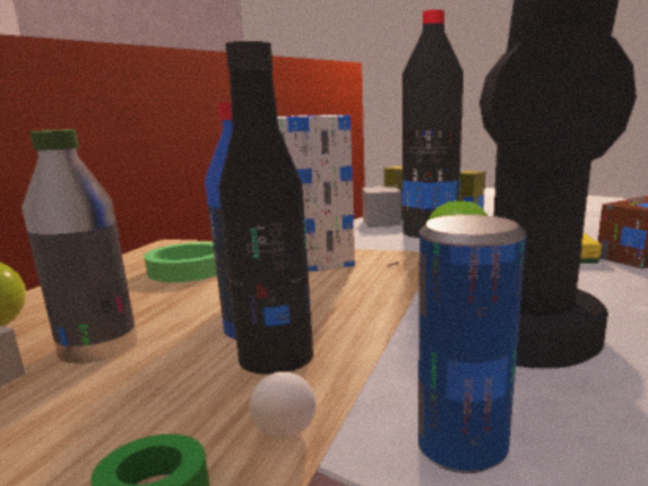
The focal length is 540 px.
<question>Checking: how far is the bottle at pixel (264, 223) from my camera right now? (in centimeters) Tell me briefly.</question>
<answer>Roughly 37.9 cm.</answer>
<question>Distance from the bottle at pixel (264, 223) to the box at pixel (645, 229)? (in centimeters) Tell me briefly.</question>
<answer>Roughly 47.2 cm.</answer>
<question>Check which of the box at pixel (645, 229) and the point at (331, 333) is farther from the camera. Tell me briefly.</question>
<answer>Looks like the box at pixel (645, 229).</answer>
<question>Is it the case that the point at (136, 423) is closer to the camera than the point at (14, 139)? True or false?</question>
<answer>true</answer>
<question>What depth would a depth sensor at the camera report for the point at (270, 144)? (in centimeters) Tell me briefly.</question>
<answer>38.0 cm from the camera.</answer>
<question>Determine whether the point at (401, 429) is located at a distance greater than 60 cm from the camera. True or false?</question>
<answer>false</answer>
